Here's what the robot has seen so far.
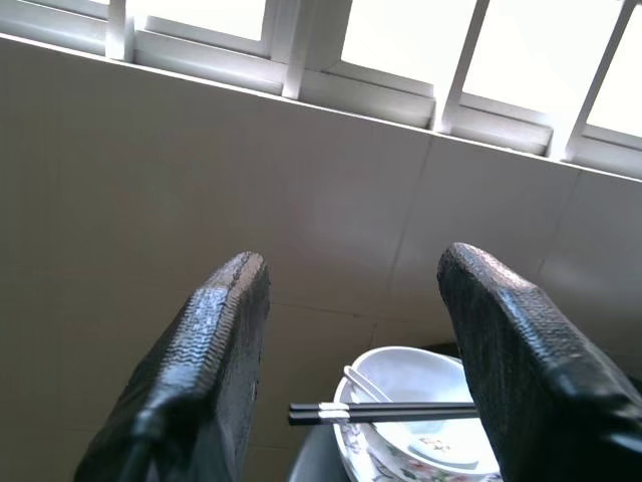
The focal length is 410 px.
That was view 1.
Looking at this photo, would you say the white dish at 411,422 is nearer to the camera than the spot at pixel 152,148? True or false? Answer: True.
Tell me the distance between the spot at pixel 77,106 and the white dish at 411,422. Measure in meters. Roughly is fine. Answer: 0.42
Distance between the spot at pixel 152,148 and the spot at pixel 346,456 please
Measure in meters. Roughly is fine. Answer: 0.33
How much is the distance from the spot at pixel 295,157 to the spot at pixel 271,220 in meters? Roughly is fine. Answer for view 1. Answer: 0.08
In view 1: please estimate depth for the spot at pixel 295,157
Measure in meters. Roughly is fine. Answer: 0.43
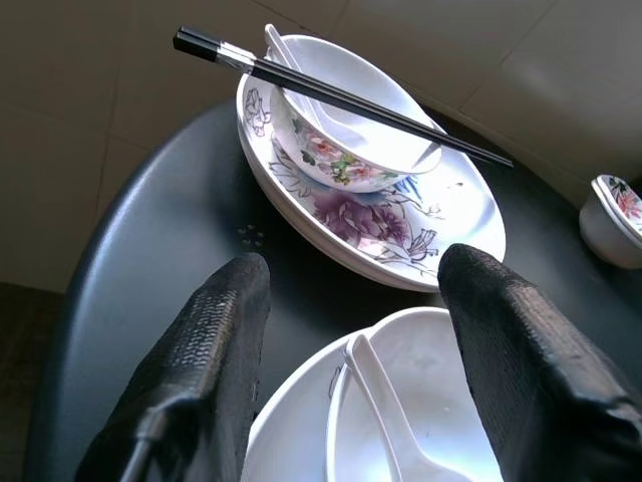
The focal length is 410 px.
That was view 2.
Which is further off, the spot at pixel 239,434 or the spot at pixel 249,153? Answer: spot at pixel 249,153
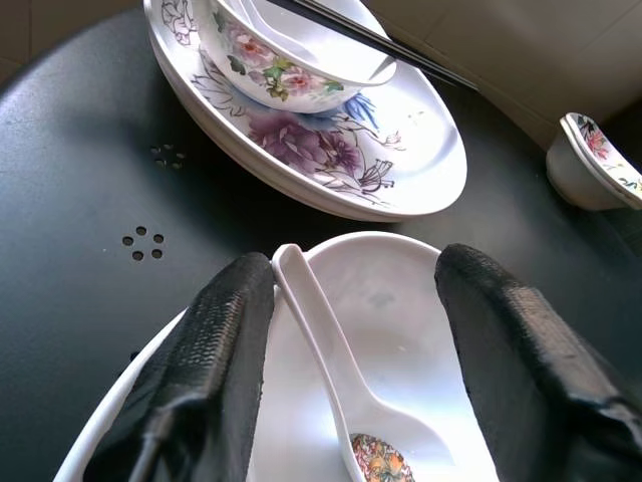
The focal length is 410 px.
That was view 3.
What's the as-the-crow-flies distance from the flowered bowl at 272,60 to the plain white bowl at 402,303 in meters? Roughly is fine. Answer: 0.13
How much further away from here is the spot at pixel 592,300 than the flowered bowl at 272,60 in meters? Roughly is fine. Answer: 0.16
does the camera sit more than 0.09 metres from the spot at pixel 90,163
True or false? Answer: True.
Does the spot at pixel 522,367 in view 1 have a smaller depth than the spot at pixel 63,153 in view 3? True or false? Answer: True.
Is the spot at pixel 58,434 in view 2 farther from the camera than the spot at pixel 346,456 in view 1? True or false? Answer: False.
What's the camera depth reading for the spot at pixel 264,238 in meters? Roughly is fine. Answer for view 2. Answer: 0.23
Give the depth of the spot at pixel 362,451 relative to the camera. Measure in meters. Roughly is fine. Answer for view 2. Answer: 0.15
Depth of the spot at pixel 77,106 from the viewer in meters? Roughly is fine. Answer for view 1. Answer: 0.39
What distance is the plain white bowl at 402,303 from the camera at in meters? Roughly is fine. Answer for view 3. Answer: 0.17
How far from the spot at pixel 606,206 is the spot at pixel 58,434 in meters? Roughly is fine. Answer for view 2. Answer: 0.51
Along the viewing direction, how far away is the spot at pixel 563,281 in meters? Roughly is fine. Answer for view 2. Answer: 0.39
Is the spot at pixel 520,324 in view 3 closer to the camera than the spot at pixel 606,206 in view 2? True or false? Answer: True.
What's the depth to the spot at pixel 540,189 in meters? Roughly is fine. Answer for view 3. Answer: 0.44
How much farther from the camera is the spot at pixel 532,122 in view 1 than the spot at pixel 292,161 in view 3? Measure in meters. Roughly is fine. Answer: 0.31
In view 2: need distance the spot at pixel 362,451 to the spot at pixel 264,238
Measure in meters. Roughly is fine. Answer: 0.12
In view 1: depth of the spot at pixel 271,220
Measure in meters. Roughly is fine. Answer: 0.45
